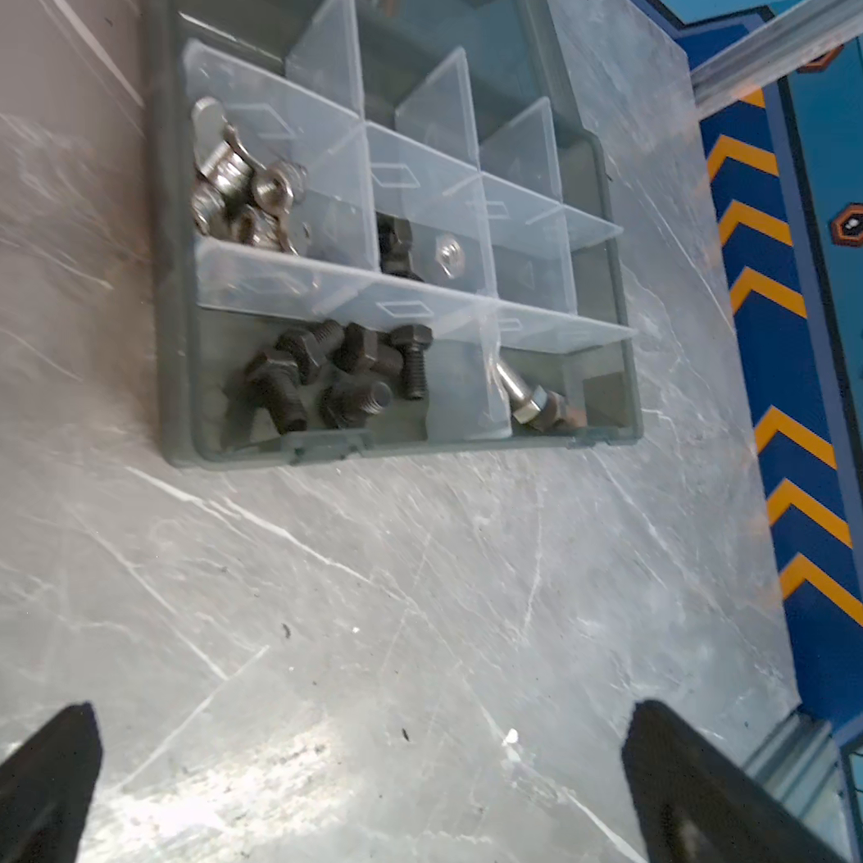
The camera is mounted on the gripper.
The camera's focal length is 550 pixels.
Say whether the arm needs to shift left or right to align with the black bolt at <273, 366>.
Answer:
left
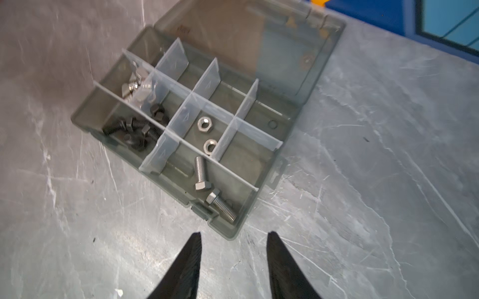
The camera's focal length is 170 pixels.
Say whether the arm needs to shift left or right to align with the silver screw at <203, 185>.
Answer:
left
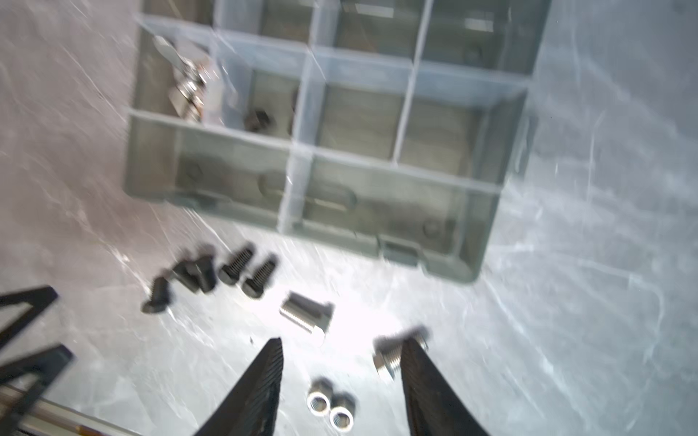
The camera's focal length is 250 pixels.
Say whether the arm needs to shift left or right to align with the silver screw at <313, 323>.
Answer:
left
